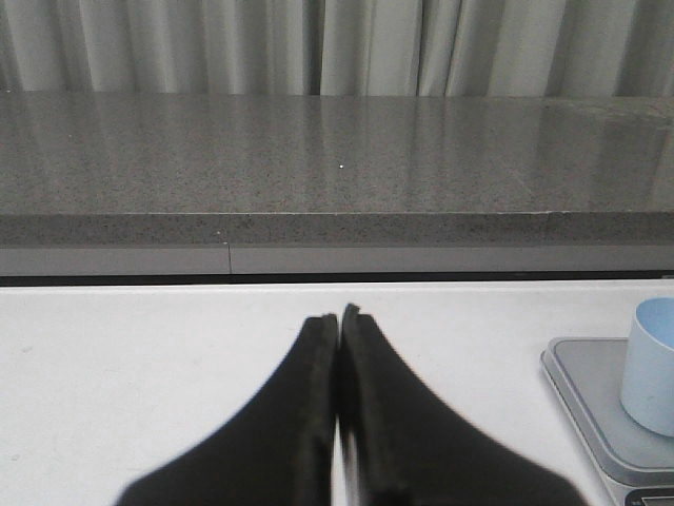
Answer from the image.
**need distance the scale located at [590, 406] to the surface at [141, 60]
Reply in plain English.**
Going straight from the scale located at [590, 406] to the surface at [141, 60] covers 108.6 cm.

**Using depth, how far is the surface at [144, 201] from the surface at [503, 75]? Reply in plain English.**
The direct distance between the surface at [144, 201] and the surface at [503, 75] works out to 90.9 cm.

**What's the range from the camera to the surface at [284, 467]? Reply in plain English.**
The surface at [284, 467] lies at roughly 6.4 cm from the camera.

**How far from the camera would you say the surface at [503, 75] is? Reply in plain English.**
Looking through the camera, the surface at [503, 75] is about 119.9 cm away.

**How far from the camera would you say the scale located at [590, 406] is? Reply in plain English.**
The photo places the scale located at [590, 406] at a depth of 40.9 cm.

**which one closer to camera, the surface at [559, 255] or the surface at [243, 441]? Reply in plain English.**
The surface at [559, 255] and the surface at [243, 441] differ in depth, and the closer of them is the surface at [243, 441].

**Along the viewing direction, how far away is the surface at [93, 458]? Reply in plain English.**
In camera coordinates, the surface at [93, 458] has a depth of 40.3 cm.

